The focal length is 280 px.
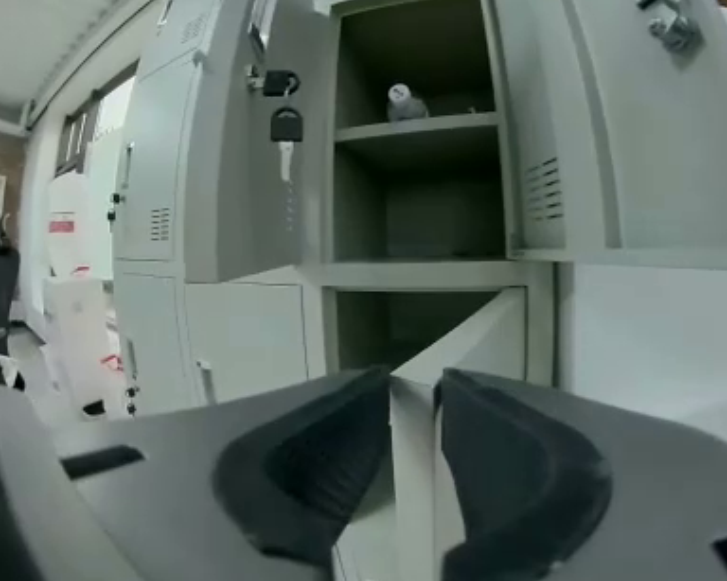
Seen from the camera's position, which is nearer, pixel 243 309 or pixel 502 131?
pixel 502 131

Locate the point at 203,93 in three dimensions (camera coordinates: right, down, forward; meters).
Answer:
(-0.104, -0.113, 0.142)

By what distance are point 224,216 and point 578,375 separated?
1.147ft

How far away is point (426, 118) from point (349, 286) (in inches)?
10.52

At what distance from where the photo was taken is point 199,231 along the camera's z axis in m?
0.152

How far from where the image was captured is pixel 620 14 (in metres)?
0.088

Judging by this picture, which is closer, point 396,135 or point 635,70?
point 635,70

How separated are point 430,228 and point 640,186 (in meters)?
0.600

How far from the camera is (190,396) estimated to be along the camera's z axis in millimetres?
553

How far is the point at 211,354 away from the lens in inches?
19.80

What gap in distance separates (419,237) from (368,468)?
67.1cm

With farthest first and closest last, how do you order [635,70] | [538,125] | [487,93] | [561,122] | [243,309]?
[487,93]
[243,309]
[538,125]
[561,122]
[635,70]

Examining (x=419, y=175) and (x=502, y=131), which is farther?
(x=419, y=175)

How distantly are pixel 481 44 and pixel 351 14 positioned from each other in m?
0.269

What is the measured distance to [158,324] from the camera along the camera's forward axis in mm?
561

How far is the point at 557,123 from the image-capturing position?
0.600ft

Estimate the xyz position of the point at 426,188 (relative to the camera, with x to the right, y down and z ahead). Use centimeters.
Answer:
(16.3, -26.6, 70.2)

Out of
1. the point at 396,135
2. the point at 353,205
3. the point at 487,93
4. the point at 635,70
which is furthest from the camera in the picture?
the point at 487,93

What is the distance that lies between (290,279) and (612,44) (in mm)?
441

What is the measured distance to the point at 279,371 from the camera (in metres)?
0.446

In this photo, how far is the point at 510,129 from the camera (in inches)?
10.72

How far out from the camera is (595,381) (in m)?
0.231

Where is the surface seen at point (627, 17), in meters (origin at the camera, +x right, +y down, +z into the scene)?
(0.172, -0.175, 0.084)
